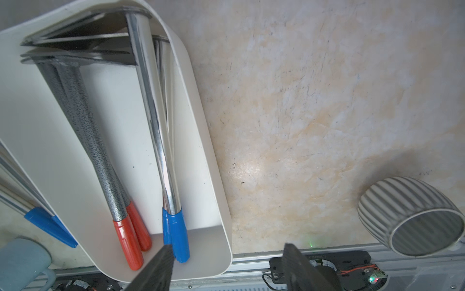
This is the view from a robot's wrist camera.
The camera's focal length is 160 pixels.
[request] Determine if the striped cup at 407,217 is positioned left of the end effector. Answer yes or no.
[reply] no
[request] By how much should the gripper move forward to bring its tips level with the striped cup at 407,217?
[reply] approx. 88 mm
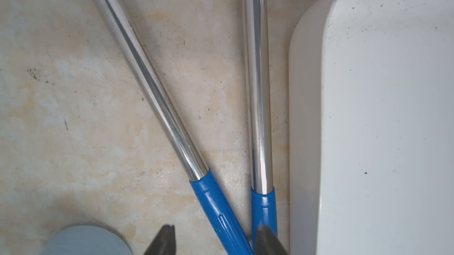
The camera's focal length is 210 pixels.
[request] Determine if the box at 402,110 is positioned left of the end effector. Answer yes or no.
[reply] no
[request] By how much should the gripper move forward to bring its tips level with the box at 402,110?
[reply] approx. 128 mm
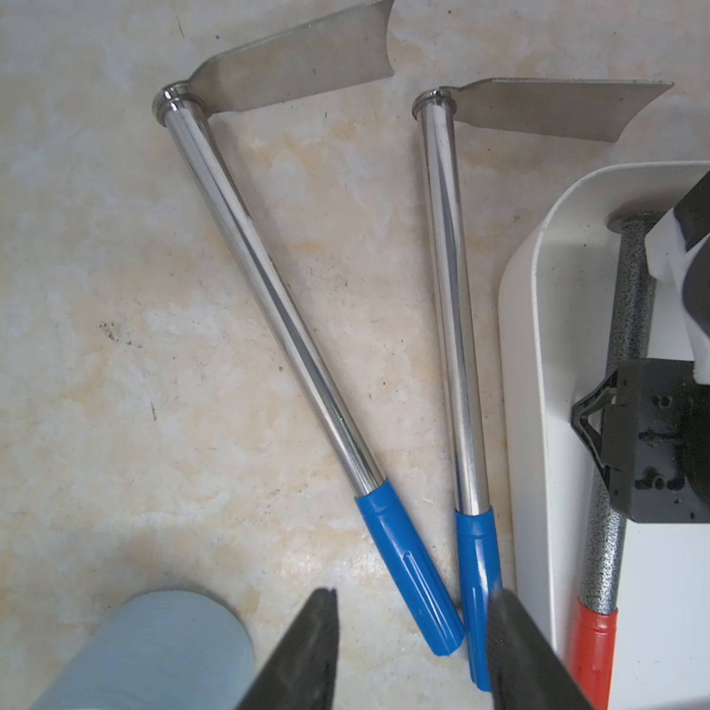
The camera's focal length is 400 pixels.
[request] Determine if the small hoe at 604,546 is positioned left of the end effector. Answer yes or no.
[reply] no
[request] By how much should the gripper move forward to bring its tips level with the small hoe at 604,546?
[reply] approx. 109 mm
